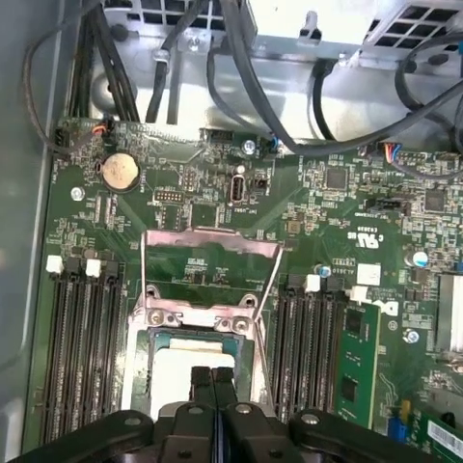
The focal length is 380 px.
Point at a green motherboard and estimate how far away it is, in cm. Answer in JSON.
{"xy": [350, 349], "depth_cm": 19.6}
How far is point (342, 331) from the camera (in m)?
0.204
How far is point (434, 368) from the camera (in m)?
0.213
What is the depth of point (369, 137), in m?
0.209
